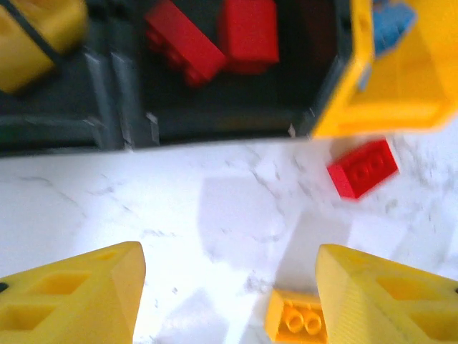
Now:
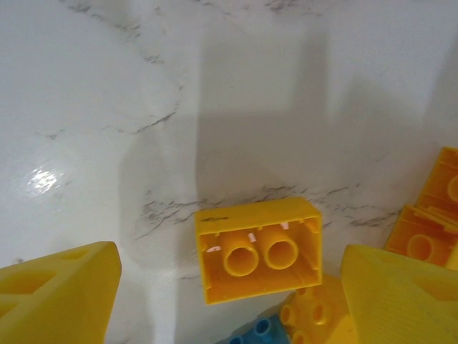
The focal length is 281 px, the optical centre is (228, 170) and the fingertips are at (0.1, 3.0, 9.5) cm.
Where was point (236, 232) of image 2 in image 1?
[296, 306]
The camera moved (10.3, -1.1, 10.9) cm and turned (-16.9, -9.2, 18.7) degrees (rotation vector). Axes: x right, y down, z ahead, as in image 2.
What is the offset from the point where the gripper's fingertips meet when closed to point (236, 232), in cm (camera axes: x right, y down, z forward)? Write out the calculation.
Same point in image 1: (296, 306)
Lens distortion: small
With the camera's turn undone = (296, 306) rotated by (16.9, 9.2, -18.7) degrees = (365, 186)
Shift in x = 365 − 236 = 129 px
Pixels from centre = 365 − 228 = 137 px
Depth = (focal length × move right − pixels from centre × move ahead) ÷ shift = (281 × 10.3 − 137 × 10.9) ÷ 129 = (2894.3 − 1493.3) ÷ 129 = 1401 ÷ 129 = 10.9 cm
Right of the camera = (x − centre x) × depth ÷ focal length = (236 − 228) × 10.9 ÷ 281 = 0.3 cm
Down from the camera = (y − centre y) × depth ÷ focal length = (232 − 170) × 10.9 ÷ 281 = 2.4 cm
From the fingertips = (right, down, depth) − fingertips = (0.3, 2.4, 10.9) − (0.1, 3.0, 9.5) = (0.2, -0.6, 1.4) cm
Between the fingers? maybe
